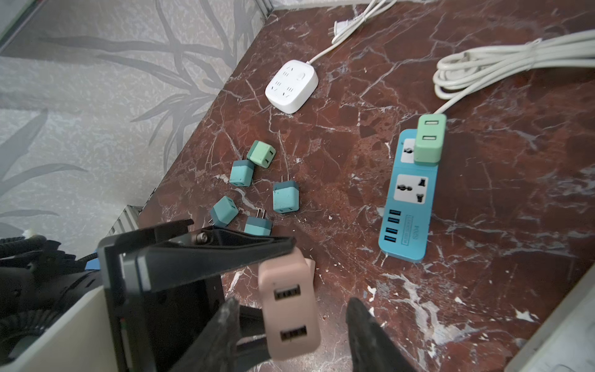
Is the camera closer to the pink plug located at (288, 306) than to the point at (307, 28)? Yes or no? yes
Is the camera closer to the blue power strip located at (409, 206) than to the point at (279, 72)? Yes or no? yes
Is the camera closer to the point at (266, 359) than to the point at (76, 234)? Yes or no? yes
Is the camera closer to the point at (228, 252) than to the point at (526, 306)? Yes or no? yes
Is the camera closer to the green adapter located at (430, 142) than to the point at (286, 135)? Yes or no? yes
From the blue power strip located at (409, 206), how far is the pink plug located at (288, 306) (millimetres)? 218 millimetres
